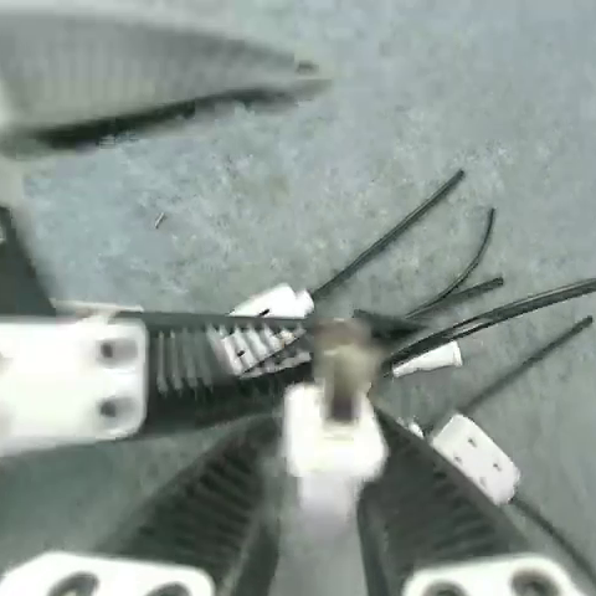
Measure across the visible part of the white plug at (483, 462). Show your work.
True size ≈ 5.2 cm
Opposite edges: (444, 425), (514, 490)
Apparent size = √((514 - 444)² + (490 - 425)²) = 96 px
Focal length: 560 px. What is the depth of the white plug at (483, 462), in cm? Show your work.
Distance from the camera = focal length × true size / apparent size = 560 × 5.2 / 96 = 30.3 cm
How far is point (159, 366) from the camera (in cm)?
10.9
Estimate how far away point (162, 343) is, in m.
0.110
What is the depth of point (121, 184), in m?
0.301
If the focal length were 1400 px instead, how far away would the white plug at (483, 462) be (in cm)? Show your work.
Distance from the camera = focal length × true size / apparent size = 1400 × 5.2 / 96 = 75.8 cm
